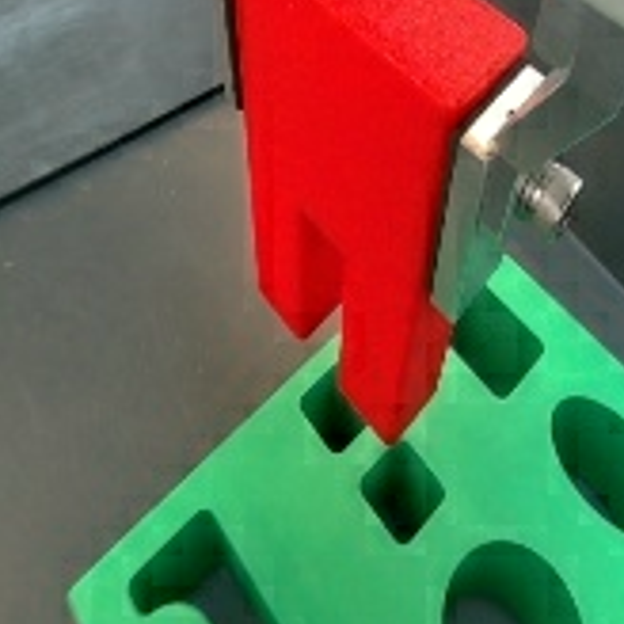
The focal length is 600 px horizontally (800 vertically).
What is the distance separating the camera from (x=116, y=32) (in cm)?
40.6

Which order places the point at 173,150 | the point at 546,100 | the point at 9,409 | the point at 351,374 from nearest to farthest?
the point at 546,100
the point at 351,374
the point at 9,409
the point at 173,150

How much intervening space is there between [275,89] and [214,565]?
0.628ft

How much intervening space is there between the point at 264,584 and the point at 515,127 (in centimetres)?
17.3

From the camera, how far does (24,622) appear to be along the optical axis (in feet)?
0.89

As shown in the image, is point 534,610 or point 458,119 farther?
point 534,610

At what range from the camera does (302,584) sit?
0.23 metres

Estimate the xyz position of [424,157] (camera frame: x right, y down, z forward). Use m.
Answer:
(0.021, -0.022, 0.111)

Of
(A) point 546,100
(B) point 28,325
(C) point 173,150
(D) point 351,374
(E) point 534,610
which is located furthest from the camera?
(C) point 173,150

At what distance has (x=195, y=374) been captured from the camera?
33.0 cm

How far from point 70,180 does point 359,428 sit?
0.24 meters

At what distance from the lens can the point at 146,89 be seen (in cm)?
41.4

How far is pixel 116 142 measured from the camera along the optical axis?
0.41m

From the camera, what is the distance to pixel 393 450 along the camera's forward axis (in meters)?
0.26

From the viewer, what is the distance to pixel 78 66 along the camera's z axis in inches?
15.63

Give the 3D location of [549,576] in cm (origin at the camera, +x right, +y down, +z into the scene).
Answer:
(9.4, 7.8, 23.4)

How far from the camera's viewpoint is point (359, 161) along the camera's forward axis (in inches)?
4.99

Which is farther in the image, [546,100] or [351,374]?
[351,374]

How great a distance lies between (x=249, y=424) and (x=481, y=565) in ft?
0.35

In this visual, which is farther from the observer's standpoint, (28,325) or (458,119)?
(28,325)

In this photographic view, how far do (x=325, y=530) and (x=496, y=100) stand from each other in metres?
0.17

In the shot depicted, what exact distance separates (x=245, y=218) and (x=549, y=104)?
0.981ft

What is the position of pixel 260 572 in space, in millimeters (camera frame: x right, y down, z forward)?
(-20, 75, 231)
